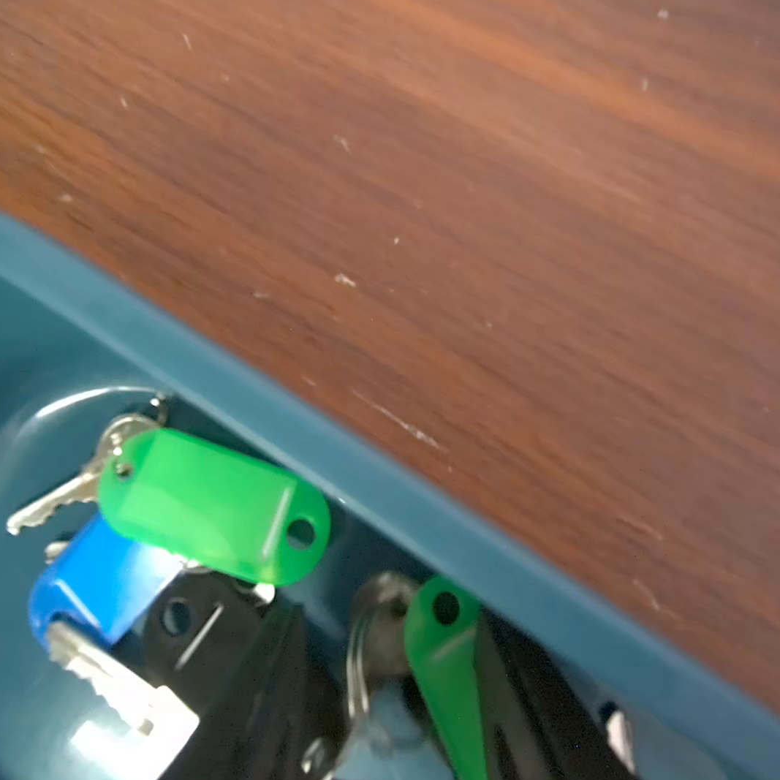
Which direction in the image, down or up, should the green-tagged key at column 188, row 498 be moved toward the green tag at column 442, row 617? Return JSON.
=> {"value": "down"}
Pick the green tag as your reference: is the green-tagged key to the left or to the right in the frame? Return JSON.
=> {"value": "left"}
